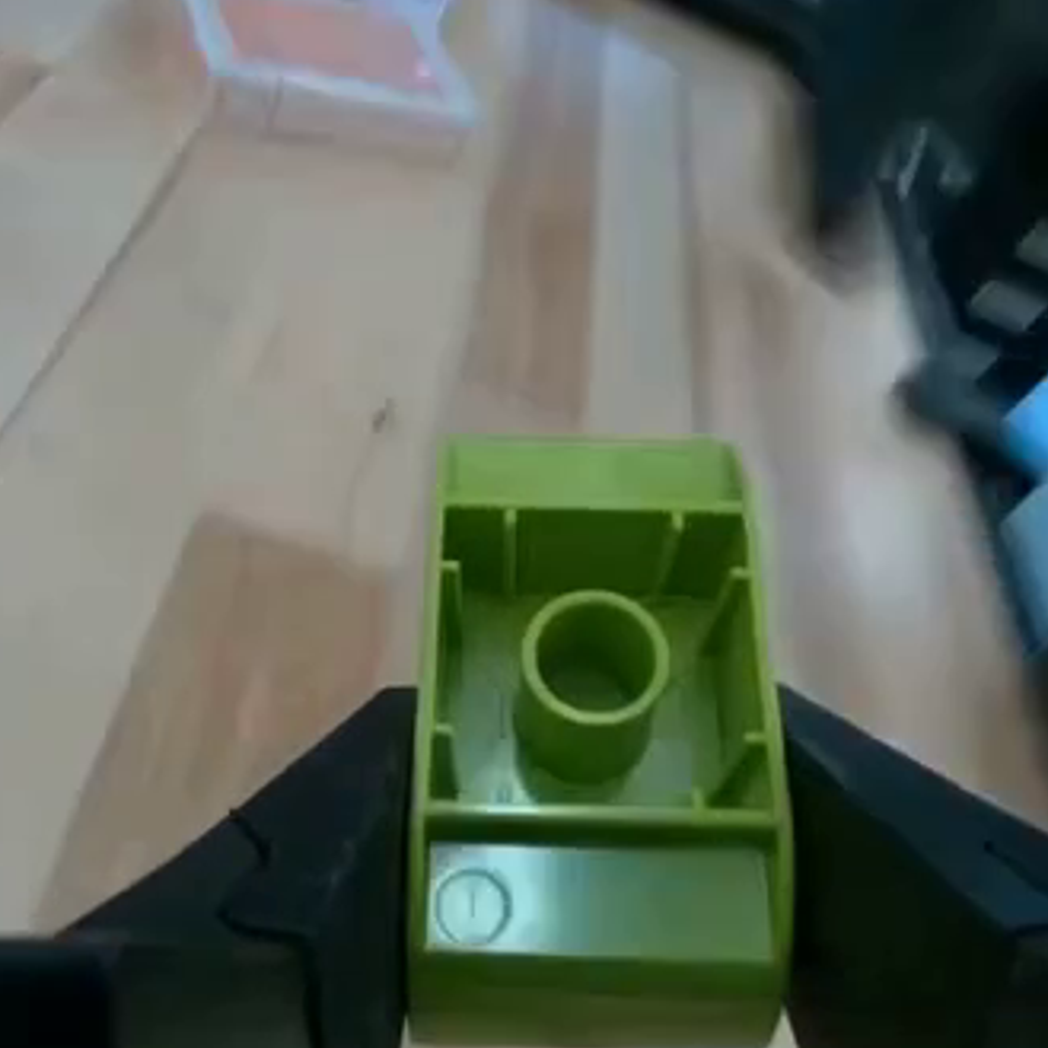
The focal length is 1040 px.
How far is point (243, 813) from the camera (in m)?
0.07
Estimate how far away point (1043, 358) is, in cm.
66.7
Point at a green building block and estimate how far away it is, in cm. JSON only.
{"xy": [638, 855], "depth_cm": 8.8}
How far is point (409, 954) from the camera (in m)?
0.08
